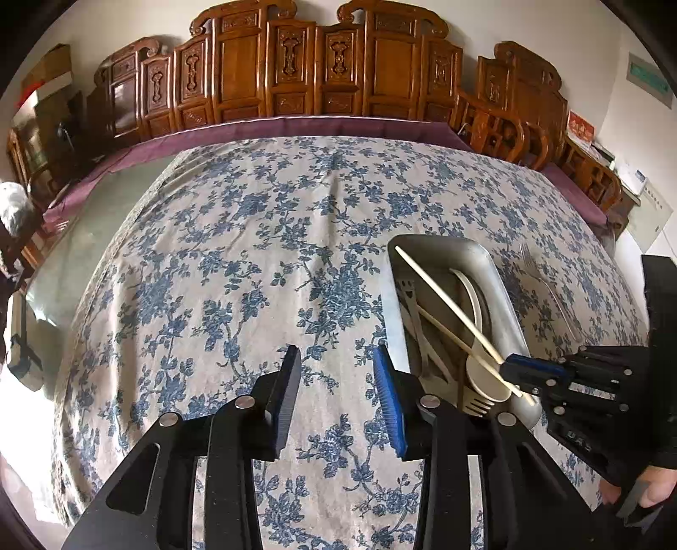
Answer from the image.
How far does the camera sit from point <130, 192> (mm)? 406 mm
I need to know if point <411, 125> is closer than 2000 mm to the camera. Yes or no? yes
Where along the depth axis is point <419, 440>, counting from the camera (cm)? 6.7 cm
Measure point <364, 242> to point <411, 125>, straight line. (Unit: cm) 93.9 cm
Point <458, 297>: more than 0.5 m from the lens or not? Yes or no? no
